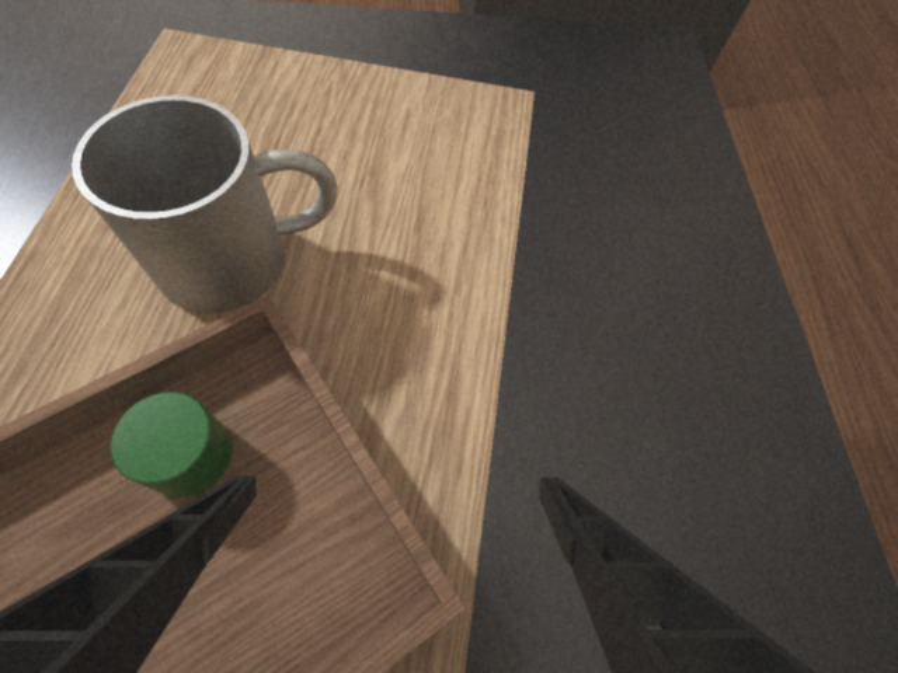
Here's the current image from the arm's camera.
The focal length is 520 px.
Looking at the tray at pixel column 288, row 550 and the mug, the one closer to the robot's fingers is the tray.
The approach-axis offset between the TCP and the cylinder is 59 mm.
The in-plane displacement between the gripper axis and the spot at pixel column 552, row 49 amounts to 106 mm to the right and 230 mm up.
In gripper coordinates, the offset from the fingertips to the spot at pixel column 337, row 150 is 53 mm to the left, 138 mm up and 215 mm forward.
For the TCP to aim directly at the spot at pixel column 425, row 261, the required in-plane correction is 6 mm to the right and 66 mm up.
